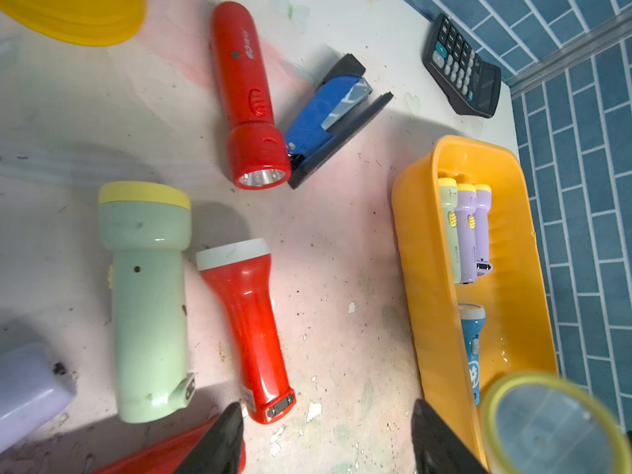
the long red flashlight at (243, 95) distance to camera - 20.0 cm
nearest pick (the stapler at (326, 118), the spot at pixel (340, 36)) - the stapler at (326, 118)
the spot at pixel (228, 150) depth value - 20.3 cm
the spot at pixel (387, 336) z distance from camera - 28.9 cm
